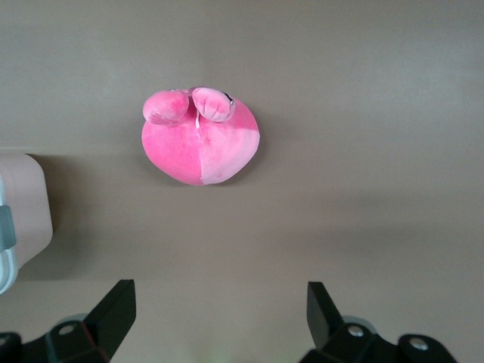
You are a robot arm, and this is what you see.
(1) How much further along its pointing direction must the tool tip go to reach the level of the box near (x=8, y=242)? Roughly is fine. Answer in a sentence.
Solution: The box near (x=8, y=242) lies ahead of the gripper tips, along the gripper axis, by 26 centimetres.
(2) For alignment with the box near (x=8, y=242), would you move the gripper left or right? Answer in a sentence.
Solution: Horizontally, the box near (x=8, y=242) is offset from the gripper to the left.
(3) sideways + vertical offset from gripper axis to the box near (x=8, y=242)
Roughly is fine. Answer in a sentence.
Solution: The sideways and vertical offset from the gripper's axis to the box near (x=8, y=242) is 33 centimetres to the left and 6 centimetres down.
